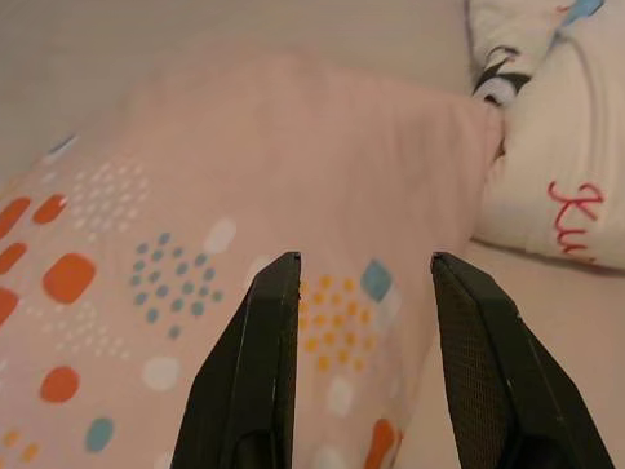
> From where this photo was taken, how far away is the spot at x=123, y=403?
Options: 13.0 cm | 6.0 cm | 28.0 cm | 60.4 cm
28.0 cm
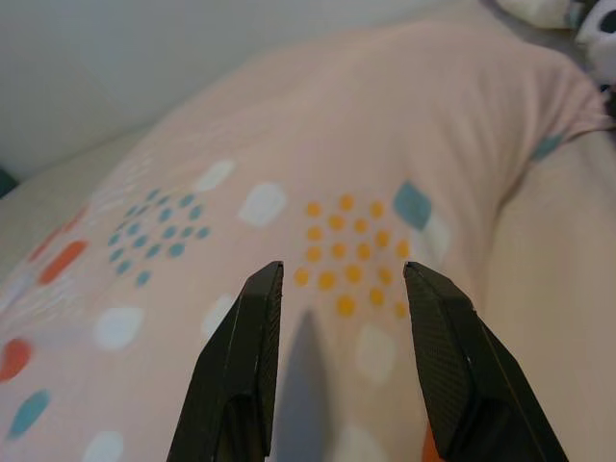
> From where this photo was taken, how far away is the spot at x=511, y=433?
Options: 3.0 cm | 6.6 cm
6.6 cm
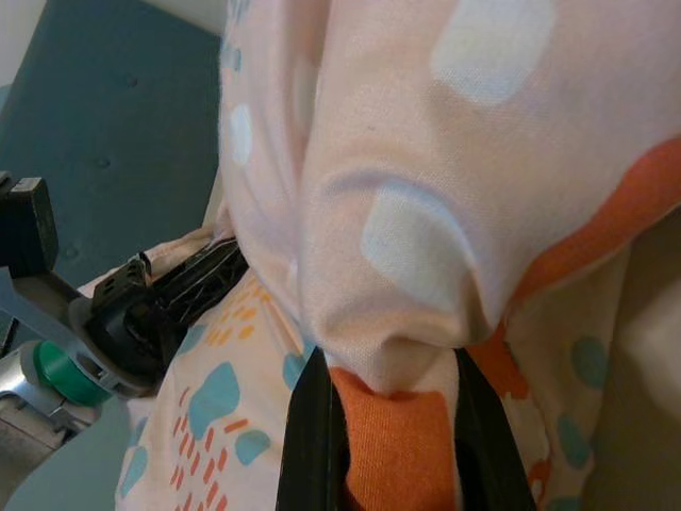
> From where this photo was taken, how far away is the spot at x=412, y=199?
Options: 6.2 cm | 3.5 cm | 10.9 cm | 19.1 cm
6.2 cm
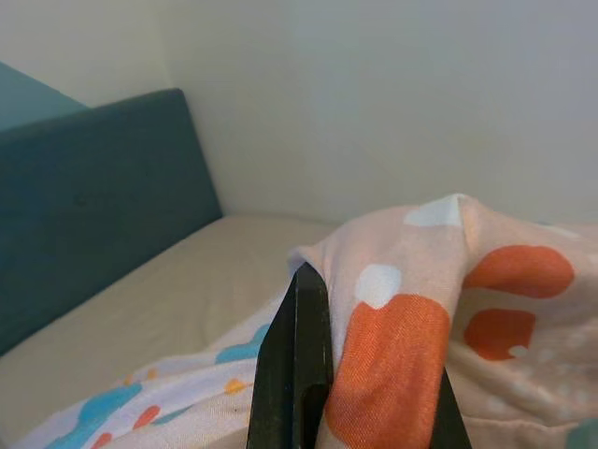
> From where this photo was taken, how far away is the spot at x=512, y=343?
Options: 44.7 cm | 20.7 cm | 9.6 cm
9.6 cm
